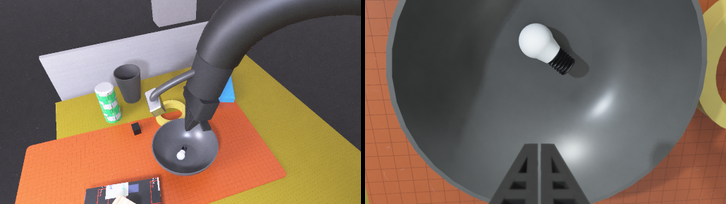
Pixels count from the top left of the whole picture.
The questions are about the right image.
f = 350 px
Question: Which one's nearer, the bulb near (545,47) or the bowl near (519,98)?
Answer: the bulb

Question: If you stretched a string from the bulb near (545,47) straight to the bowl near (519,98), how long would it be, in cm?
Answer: 5.0 cm

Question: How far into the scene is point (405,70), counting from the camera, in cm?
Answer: 19.4 cm

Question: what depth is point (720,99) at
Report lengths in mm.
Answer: 246 mm

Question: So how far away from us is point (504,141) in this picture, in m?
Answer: 0.247 m

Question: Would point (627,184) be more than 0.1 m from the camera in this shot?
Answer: yes

